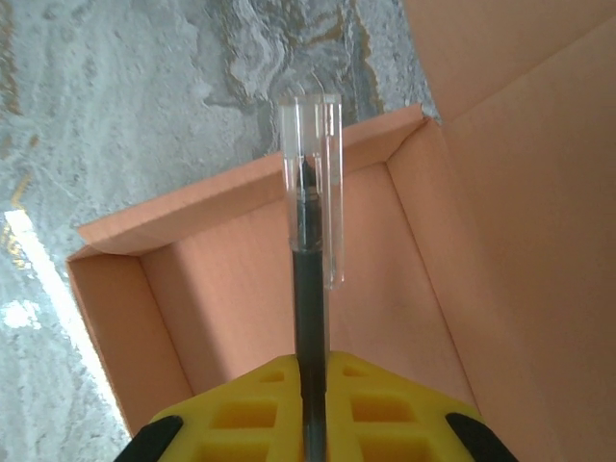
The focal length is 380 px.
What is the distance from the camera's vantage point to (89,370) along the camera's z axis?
0.13m

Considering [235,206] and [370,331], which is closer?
[235,206]

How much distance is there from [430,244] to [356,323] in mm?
41

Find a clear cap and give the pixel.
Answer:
(308, 217)

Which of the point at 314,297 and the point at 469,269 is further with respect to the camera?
the point at 469,269

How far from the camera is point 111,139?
5.37 inches

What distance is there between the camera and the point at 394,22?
15.0 cm

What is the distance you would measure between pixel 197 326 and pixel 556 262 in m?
0.11

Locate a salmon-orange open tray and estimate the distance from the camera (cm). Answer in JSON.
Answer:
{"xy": [242, 289], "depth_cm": 14.0}

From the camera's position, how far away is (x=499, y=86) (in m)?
0.08

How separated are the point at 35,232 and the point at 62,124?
0.131 feet

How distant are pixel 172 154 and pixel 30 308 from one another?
0.243 ft

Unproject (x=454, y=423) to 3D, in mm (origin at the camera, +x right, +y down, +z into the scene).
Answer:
(24, 31, 60)

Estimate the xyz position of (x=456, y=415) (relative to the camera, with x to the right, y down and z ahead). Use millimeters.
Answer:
(25, 31, 63)

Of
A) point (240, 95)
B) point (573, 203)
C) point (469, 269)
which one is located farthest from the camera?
point (240, 95)

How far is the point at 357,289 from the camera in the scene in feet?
0.48

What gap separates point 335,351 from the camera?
9.2 cm

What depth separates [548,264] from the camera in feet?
0.29

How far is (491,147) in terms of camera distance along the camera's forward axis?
3.56 inches
